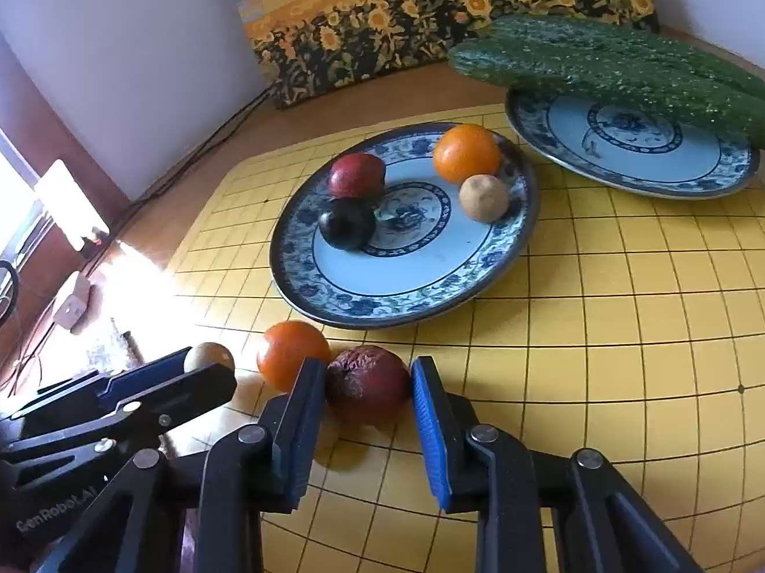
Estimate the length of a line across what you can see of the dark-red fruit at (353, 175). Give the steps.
Real size ~ 3.2 cm
Opposite edges: (328, 175), (384, 175)
Size in the image = 384 - 328 = 56 px
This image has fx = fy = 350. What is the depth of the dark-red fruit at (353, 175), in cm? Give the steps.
Depth = focal length * real size / size in the image = 350 * 3.2 / 56 = 20.0 cm
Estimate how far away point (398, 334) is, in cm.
15.4
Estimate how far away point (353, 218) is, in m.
0.175
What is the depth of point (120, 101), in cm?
39.3
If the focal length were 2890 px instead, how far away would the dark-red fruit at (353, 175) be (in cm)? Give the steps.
Depth = focal length * real size / size in the image = 2890 * 3.2 / 56 = 165.1 cm
